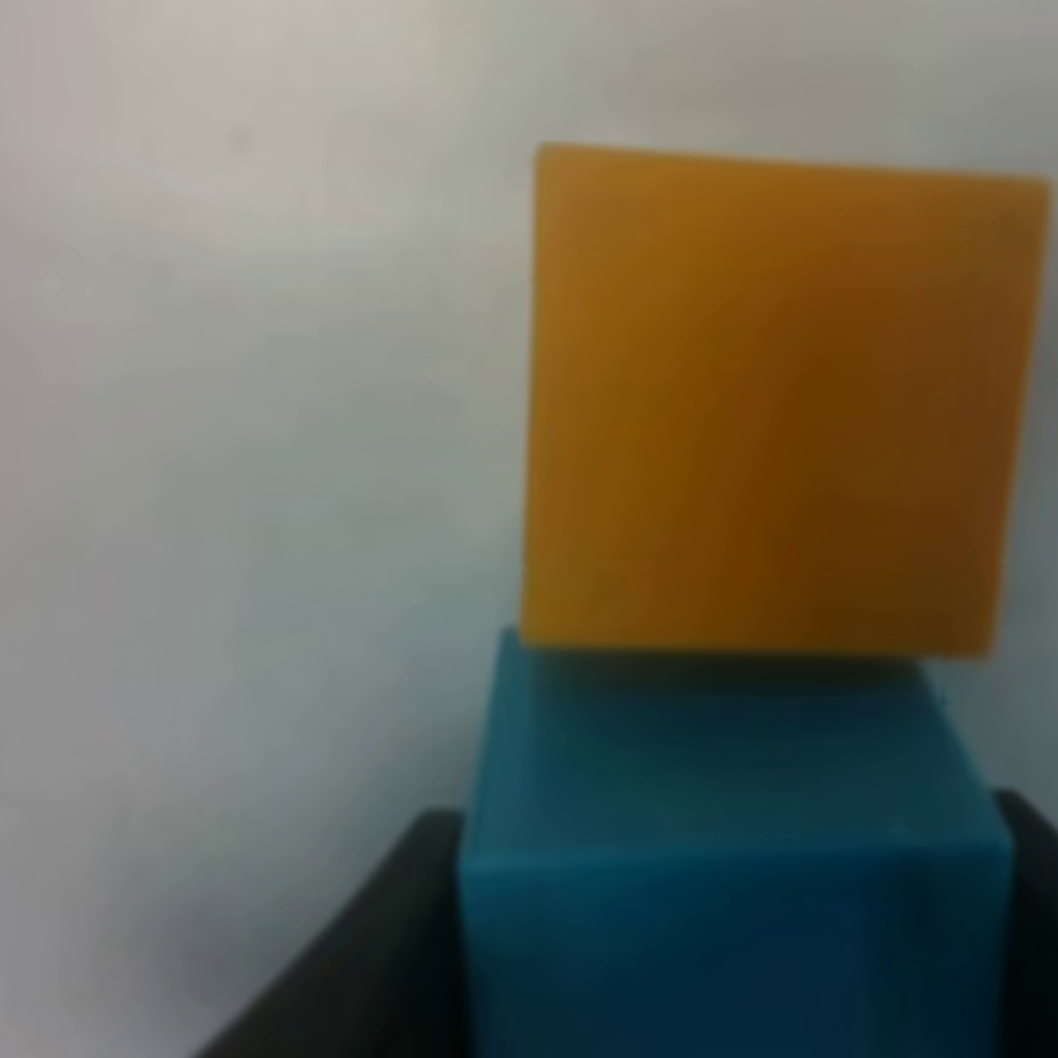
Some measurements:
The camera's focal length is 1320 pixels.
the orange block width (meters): 0.042
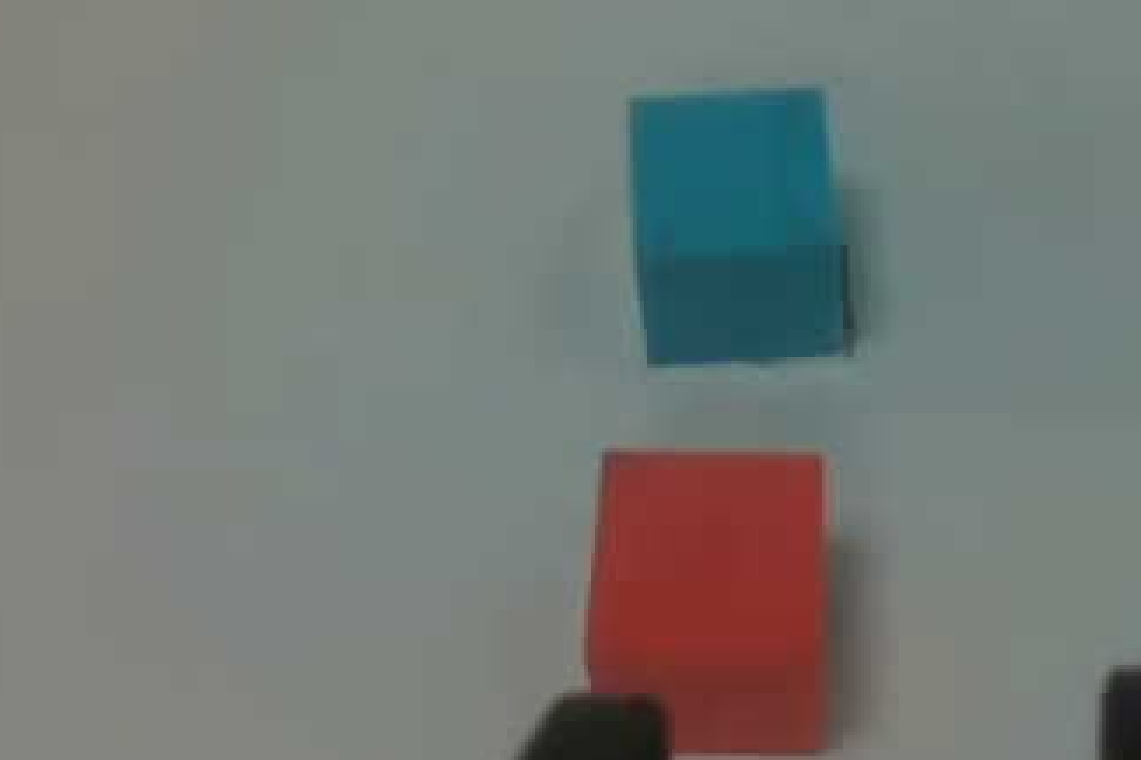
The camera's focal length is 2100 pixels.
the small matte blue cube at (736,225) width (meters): 0.041
